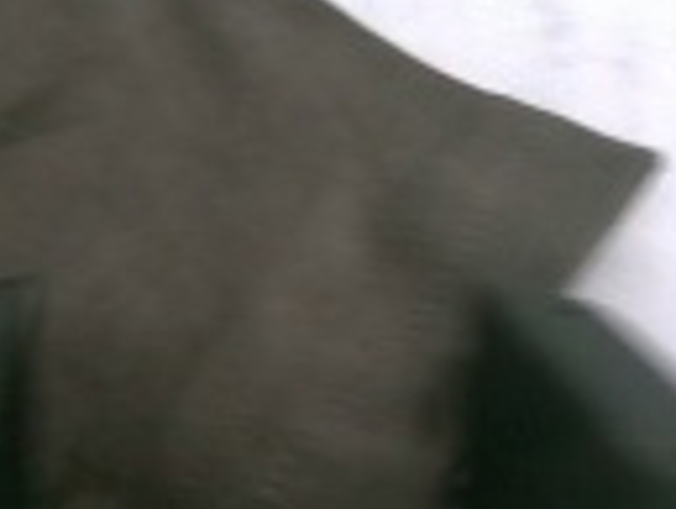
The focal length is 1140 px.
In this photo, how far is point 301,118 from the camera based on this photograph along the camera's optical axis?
0.119 meters

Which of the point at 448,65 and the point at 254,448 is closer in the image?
the point at 254,448

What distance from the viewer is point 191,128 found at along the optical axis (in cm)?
12.8

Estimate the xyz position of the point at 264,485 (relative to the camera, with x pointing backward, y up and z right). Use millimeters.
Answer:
(-92, -19, -6)

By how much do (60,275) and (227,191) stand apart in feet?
0.065

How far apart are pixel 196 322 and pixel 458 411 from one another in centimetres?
2.3

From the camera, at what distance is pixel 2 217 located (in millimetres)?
118

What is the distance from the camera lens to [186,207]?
112 mm

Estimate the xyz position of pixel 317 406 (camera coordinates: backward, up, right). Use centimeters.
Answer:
(-9.4, -1.2, -0.2)

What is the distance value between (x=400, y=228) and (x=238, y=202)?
0.62 inches

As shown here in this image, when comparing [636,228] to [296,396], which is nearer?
[296,396]

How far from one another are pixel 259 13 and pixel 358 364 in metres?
0.051

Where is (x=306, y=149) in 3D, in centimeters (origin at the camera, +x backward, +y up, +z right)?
(-11.3, 1.0, -0.4)

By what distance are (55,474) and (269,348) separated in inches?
0.82

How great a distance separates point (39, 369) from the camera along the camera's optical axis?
0.307 ft

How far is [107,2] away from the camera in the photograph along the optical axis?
135mm

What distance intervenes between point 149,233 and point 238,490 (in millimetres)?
27

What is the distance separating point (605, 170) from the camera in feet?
0.419

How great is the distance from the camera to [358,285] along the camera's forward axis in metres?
0.101

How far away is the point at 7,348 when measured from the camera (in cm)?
8.5

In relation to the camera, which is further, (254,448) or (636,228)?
(636,228)
